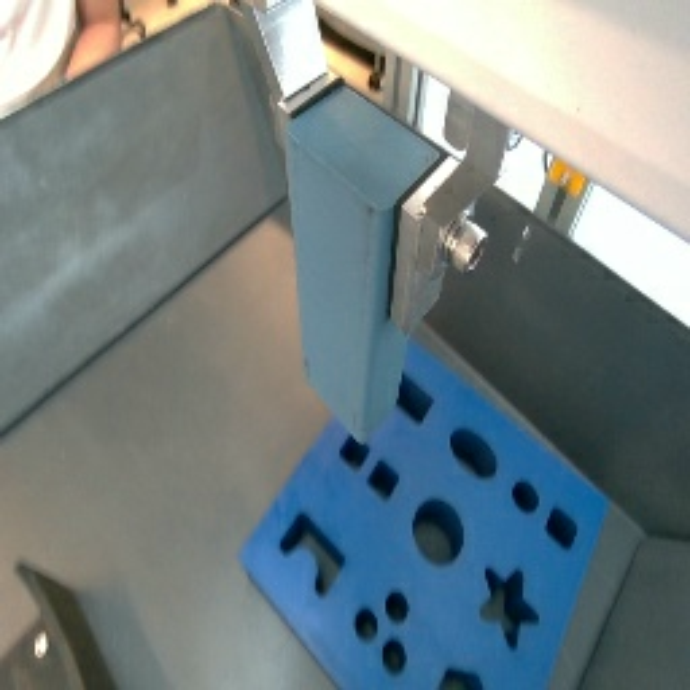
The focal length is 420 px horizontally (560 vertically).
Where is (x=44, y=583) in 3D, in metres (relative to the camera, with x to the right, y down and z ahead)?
(-0.233, 0.143, 0.331)

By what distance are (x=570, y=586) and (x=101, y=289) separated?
1.721 feet

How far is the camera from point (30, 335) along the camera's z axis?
460 millimetres

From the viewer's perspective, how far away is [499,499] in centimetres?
35.9

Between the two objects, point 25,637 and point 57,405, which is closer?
point 25,637

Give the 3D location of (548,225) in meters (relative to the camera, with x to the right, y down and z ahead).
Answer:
(0.185, -0.079, 0.367)

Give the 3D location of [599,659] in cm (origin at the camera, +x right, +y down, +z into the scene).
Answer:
(21.4, 19.3, 34.1)

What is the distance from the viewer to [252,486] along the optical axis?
16.47 inches

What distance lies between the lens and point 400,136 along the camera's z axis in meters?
0.12

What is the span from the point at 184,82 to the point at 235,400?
1.035ft

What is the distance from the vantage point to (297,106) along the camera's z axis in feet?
0.40

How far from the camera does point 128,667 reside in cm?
35.2

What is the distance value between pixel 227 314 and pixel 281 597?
271 mm

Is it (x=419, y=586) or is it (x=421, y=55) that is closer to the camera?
(x=421, y=55)

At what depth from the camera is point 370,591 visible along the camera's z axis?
1.080 feet

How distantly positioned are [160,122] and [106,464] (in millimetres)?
313

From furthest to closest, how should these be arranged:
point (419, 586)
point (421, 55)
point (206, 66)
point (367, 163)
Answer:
1. point (206, 66)
2. point (419, 586)
3. point (367, 163)
4. point (421, 55)

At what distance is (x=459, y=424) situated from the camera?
0.39 metres

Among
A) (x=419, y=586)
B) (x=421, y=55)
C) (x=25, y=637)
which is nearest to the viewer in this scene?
(x=421, y=55)

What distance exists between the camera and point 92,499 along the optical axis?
41.5cm

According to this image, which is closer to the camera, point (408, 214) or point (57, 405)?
point (408, 214)

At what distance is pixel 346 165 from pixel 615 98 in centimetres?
6.2

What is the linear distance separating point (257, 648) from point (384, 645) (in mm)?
113
